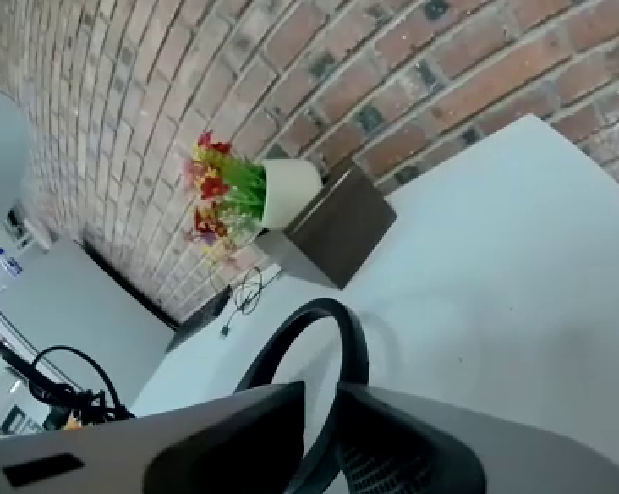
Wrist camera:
- point [93, 186] depth: 75.2 centimeters
- point [315, 102] vs point [252, 315] closest: Point [315, 102]
- distance from camera to point [105, 263]: 115.4 centimeters
- depth at point [334, 381]: 17.8 centimeters
- point [479, 120] camera depth: 30.3 centimeters
